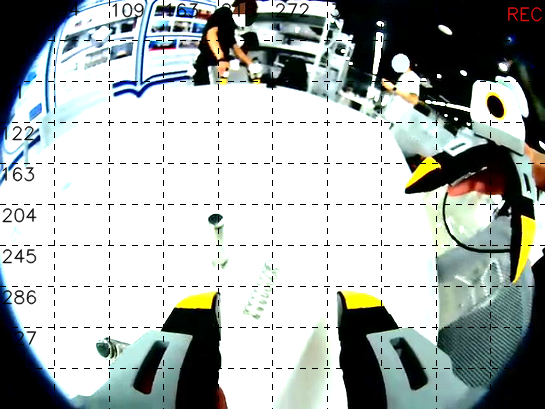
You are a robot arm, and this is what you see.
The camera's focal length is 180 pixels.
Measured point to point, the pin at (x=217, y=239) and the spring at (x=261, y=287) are 2.3 in apart.
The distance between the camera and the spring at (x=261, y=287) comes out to 5.6 in.
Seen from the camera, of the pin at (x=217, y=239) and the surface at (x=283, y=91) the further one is the surface at (x=283, y=91).
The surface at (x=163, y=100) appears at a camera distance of 21.3 in.
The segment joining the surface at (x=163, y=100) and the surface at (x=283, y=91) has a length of 32.4 in.
